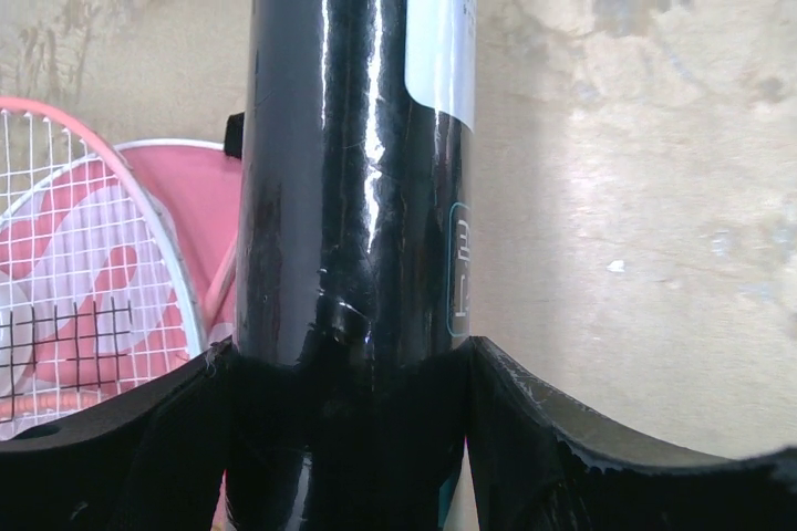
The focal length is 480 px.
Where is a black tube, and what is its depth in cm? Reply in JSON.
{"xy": [352, 371], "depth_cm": 10.3}
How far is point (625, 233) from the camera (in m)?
0.204
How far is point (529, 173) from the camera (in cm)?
21.2
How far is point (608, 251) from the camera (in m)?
0.203
